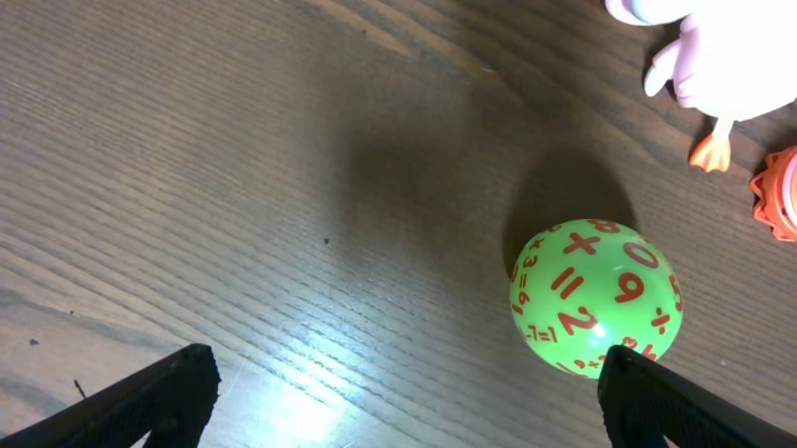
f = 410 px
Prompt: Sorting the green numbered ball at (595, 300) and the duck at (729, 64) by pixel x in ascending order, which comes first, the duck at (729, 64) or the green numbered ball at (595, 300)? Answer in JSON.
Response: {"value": "the green numbered ball"}

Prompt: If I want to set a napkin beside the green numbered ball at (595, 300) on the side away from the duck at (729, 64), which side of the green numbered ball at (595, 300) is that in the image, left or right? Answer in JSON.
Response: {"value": "left"}

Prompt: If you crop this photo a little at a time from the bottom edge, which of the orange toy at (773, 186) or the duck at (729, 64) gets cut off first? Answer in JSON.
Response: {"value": "the orange toy"}

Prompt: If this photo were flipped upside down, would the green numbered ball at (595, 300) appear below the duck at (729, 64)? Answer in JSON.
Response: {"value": "no"}

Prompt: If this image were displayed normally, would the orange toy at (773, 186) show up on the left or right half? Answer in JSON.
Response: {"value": "right"}

